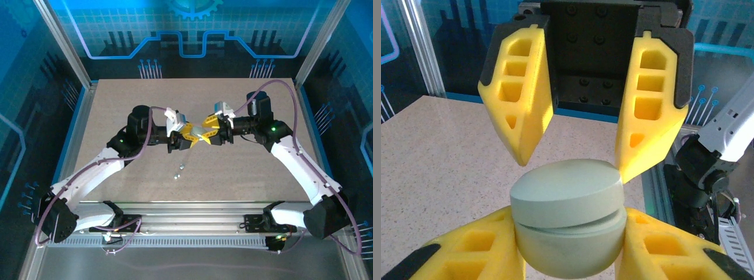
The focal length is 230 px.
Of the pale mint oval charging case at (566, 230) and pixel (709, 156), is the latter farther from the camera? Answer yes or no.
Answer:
Yes.
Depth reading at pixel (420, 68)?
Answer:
71.4 cm.
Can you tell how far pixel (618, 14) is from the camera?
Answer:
11.6 cm.
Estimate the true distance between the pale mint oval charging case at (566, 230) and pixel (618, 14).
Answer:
10.8 cm.
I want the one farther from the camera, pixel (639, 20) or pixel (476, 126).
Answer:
Pixel (476, 126).
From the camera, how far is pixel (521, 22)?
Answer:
11.3 cm.
